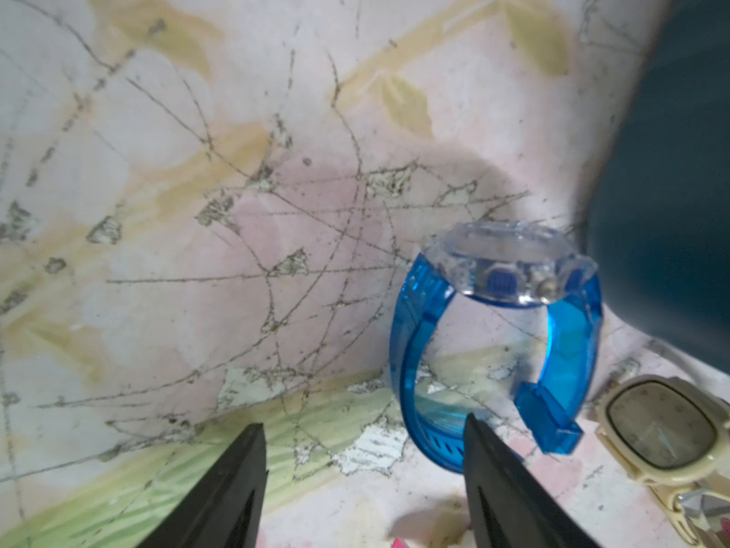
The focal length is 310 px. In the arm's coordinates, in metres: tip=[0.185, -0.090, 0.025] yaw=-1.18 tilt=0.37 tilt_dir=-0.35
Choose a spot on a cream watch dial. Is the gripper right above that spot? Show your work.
Cream watch dial: at (659, 429)
Spot straight below the gripper: (355, 408)
Offset right in the picture ≈ 0.118 m
Offset up in the picture ≈ -0.015 m
Picture right, in the arm's axes = (cos(yaw), sin(yaw)) = (cos(-1.18), sin(-1.18)) = (0.381, -0.925)
Picture up, in the arm's axes = (-sin(yaw), cos(yaw)) = (0.925, 0.381)
Move = offset right * picture right + offset up * picture up = 0.118 * (0.381, -0.925) + (-0.015) * (0.925, 0.381) = (0.031, -0.115) m
Target = tip + move = (0.185, -0.090) + (0.031, -0.115) = (0.216, -0.205) m
Distance to move = sqrt(0.031^2 + (-0.115)^2) = 0.119 m
Lined up (within 0.02 m)? 0.119 >= 0.02, so no
